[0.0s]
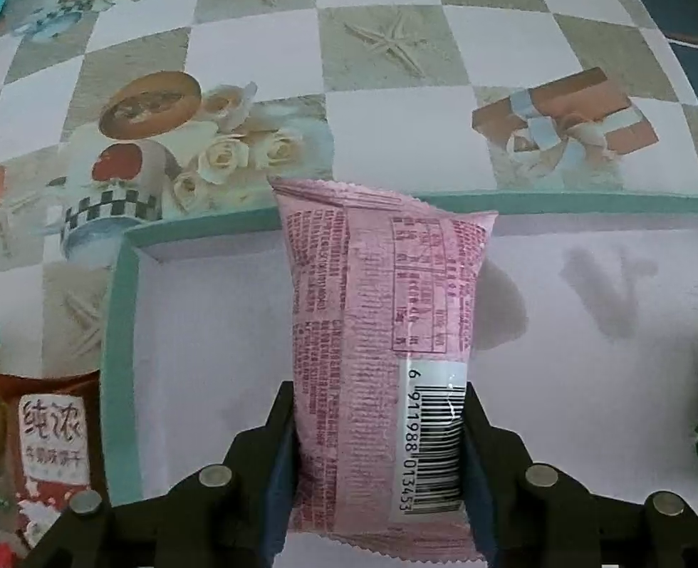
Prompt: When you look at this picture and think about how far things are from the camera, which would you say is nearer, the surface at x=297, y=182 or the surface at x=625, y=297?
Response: the surface at x=297, y=182

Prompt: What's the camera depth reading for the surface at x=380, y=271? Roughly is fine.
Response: approx. 97 mm

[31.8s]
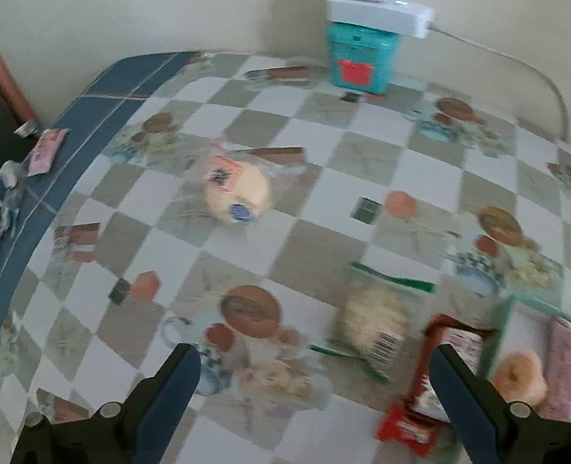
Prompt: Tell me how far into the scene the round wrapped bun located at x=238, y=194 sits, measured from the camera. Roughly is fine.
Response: approx. 243 mm

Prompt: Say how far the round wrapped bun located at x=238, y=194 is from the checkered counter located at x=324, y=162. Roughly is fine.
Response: approx. 99 mm

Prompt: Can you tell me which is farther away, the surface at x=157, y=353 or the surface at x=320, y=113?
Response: the surface at x=320, y=113

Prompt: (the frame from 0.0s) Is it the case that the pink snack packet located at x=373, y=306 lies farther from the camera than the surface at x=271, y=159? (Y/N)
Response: N

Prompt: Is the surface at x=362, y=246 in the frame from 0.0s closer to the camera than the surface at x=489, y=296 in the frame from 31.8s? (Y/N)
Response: Y

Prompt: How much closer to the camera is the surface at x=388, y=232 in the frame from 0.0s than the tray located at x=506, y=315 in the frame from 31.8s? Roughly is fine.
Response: 72 mm

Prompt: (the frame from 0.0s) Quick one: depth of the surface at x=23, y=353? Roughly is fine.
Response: approx. 151 mm

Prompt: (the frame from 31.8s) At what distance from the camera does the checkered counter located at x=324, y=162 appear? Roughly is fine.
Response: approx. 294 mm

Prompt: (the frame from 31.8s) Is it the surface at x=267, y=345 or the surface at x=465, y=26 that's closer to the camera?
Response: the surface at x=267, y=345

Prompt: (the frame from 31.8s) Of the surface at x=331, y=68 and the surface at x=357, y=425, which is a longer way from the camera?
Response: the surface at x=331, y=68

